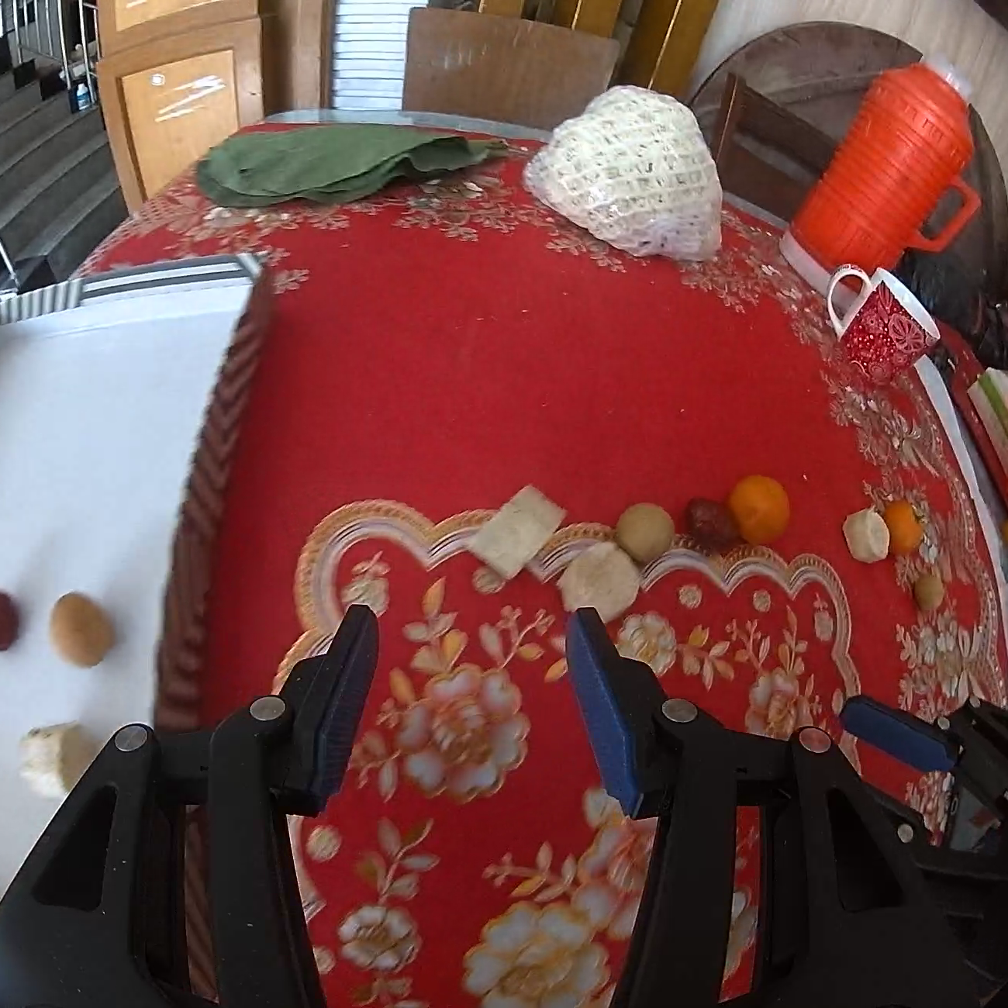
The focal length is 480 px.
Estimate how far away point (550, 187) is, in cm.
29.1
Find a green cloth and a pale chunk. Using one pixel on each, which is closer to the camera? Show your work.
Green cloth: pixel (314, 162), depth ≈ 29.1 cm
Pale chunk: pixel (512, 536), depth ≈ 16.1 cm
Compare the depths: 16.1 < 29.1
Closer: pale chunk
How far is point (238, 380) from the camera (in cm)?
18.2
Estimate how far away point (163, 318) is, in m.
0.21
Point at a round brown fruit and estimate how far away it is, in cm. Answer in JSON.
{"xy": [81, 631], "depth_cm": 12.5}
